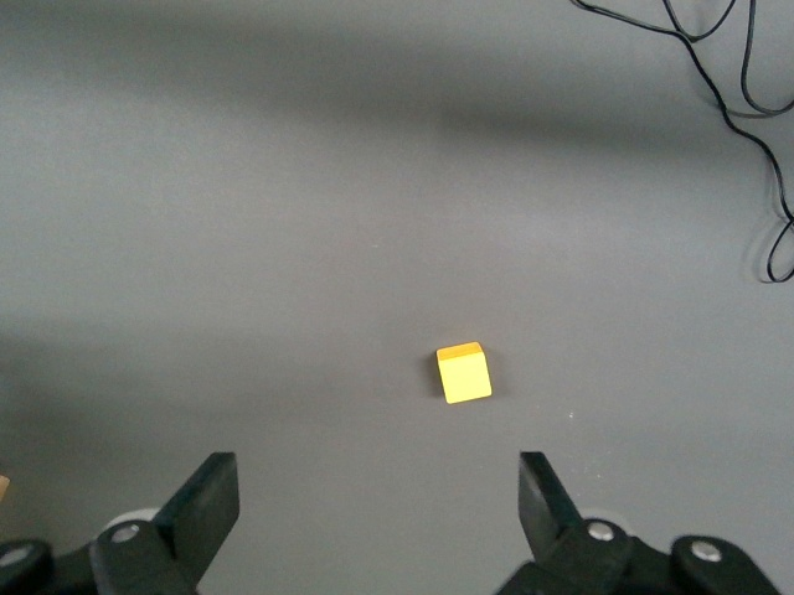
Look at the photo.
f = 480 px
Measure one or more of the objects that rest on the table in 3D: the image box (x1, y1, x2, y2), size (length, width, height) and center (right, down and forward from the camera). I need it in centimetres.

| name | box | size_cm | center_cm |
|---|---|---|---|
| yellow cube | [437, 342, 491, 404] | [5.4, 5.0, 5.2] | [7.4, 8.2, 54.1] |

